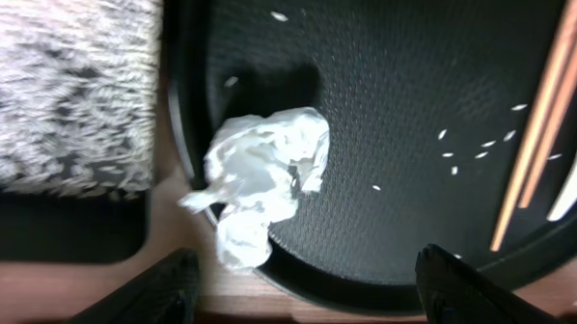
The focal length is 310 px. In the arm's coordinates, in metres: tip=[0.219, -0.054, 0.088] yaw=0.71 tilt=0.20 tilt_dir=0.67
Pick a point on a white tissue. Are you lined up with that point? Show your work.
White tissue: pixel (261, 145)
Going straight down, the gripper lands at: (279, 160)
Offset right in the image: about -0.008 m
Offset up in the image: about 0.009 m
Image right, in the arm's axes = (cos(yaw), sin(yaw)) = (cos(0.71), sin(0.71)) = (0.758, 0.652)
Image up, in the arm's axes = (-sin(yaw), cos(yaw)) = (-0.652, 0.758)
Move = offset right * image right + offset up * image up = -0.008 * (0.758, 0.652) + 0.009 * (-0.652, 0.758) = (-0.012, 0.002) m
New position = tip + move = (0.219, -0.054) + (-0.012, 0.002) = (0.207, -0.052) m
Distance to move = sqrt((-0.012)^2 + 0.002^2) = 0.012 m
Lined up (within 0.02 m)? 0.012 < 0.02, so yes
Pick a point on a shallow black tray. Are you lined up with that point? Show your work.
Shallow black tray: pixel (410, 54)
Going straight down, the gripper lands at: (279, 160)
Offset right in the image: about 0.078 m
Offset up in the image: about 0.044 m
Image right, in the arm's axes = (cos(yaw), sin(yaw)) = (cos(0.71), sin(0.71)) = (0.758, 0.652)
Image up, in the arm's axes = (-sin(yaw), cos(yaw)) = (-0.652, 0.758)
Move = offset right * image right + offset up * image up = 0.078 * (0.758, 0.652) + 0.044 * (-0.652, 0.758) = (0.030, 0.084) m
New position = tip + move = (0.219, -0.054) + (0.030, 0.084) = (0.249, 0.030) m
Distance to move = sqrt(0.030^2 + 0.084^2) = 0.089 m
Lined up (within 0.02 m)? 0.089 >= 0.02, so no
